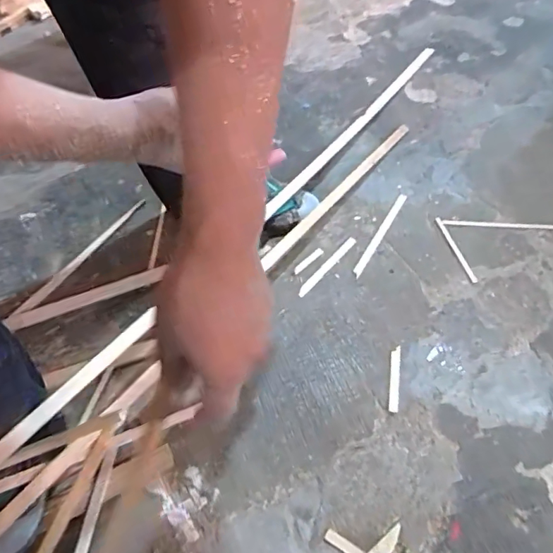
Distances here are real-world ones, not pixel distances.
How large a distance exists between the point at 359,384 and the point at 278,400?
115mm

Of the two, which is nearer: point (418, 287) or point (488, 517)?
point (488, 517)

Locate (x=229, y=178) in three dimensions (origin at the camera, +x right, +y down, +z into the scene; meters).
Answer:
(-0.029, -0.060, 0.288)

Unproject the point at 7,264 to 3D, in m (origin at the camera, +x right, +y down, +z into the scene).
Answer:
(-0.473, -0.022, 0.826)

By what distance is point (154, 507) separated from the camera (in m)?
0.580

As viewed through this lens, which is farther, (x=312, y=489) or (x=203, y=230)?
(x=312, y=489)

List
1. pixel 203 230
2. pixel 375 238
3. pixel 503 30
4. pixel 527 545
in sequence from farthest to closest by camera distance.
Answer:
pixel 503 30, pixel 375 238, pixel 527 545, pixel 203 230

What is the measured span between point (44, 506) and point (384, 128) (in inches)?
34.97

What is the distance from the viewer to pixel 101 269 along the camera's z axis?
80.8cm

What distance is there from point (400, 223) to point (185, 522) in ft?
1.871

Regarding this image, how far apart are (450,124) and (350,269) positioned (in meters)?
0.460

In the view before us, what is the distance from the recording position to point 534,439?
1.994ft

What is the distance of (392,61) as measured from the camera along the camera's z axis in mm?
1143

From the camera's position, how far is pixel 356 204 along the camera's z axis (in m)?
0.868

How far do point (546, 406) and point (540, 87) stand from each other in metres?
0.791

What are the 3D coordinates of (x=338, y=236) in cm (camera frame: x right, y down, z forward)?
(10.9, -7.0, 82.8)

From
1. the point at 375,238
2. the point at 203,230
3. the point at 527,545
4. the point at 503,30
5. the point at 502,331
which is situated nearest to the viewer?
the point at 203,230

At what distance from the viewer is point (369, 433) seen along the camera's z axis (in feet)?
2.034

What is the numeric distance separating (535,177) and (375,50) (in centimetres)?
52.7

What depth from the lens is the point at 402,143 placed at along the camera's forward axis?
97.0 centimetres

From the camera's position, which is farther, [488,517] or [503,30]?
[503,30]

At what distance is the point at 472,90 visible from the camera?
106.8 centimetres

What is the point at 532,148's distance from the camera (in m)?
0.935
